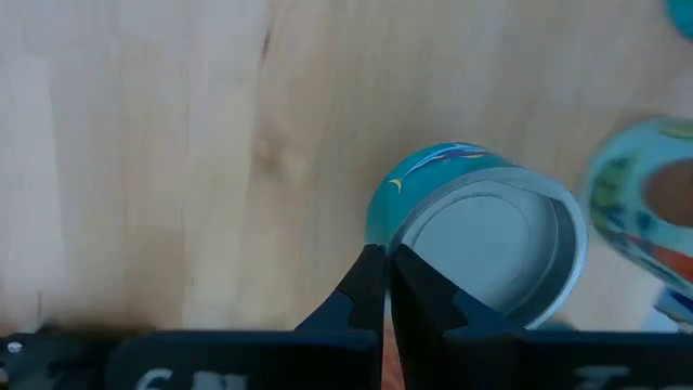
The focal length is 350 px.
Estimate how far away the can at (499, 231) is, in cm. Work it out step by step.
Physical span: about 7.7 cm
Opposite edges: (390, 173), (579, 274)
Span in pixels = sqrt((579 - 390)^2 + (274 - 173)^2) = 214 px
Distance from the camera = focal length * physical span / span in pixels = 350 * 7.7 / 214 = 12.6 cm
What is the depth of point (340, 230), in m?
0.314
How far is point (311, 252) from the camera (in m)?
0.319
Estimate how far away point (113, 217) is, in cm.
28.4
